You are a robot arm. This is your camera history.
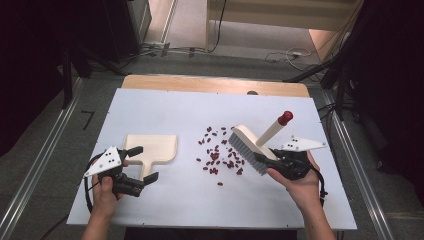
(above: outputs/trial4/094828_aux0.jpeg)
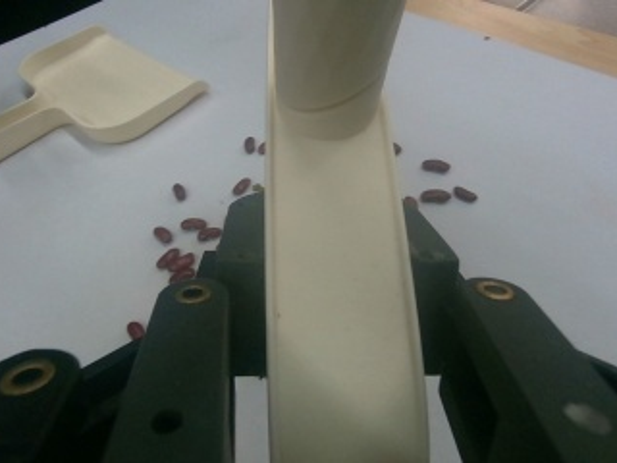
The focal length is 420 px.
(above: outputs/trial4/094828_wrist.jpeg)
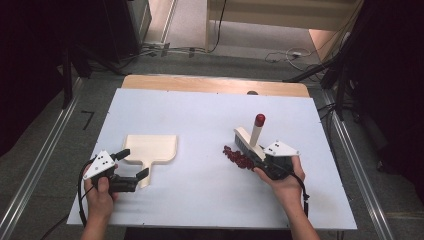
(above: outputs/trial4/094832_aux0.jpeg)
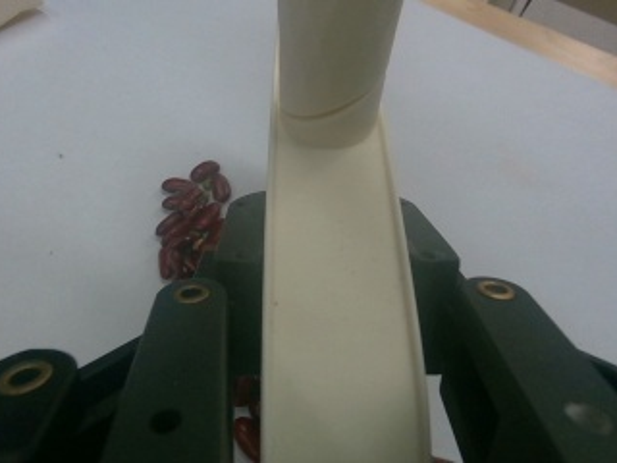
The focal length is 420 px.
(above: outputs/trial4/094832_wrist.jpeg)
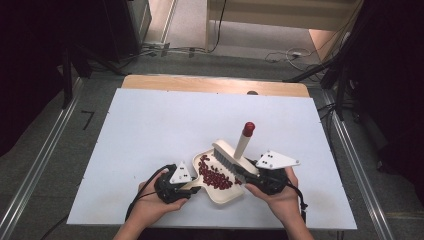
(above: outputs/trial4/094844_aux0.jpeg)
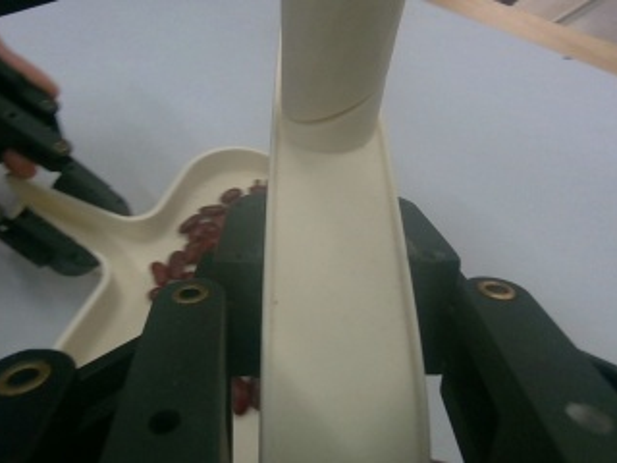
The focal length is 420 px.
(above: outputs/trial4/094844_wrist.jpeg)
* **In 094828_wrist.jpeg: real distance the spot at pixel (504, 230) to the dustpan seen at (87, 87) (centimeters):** 36.6
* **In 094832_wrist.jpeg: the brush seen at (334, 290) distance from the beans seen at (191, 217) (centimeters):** 12.2
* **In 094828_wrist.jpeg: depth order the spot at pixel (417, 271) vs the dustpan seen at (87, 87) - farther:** dustpan seen at (87, 87)
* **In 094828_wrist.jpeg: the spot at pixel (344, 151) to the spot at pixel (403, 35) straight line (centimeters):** 35.7
